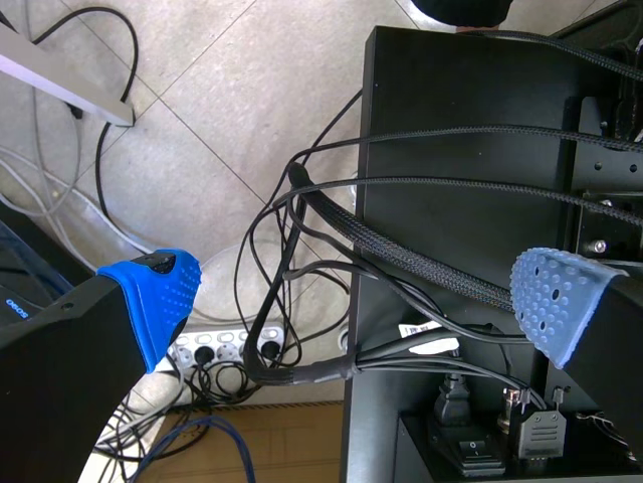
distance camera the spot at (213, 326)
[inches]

30.4 in

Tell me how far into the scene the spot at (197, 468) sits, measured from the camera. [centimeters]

64.1 cm

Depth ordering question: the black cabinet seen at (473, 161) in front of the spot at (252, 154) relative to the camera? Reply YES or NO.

YES

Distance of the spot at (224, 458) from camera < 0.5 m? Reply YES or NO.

NO

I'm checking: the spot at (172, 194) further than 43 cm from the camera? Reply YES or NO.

YES

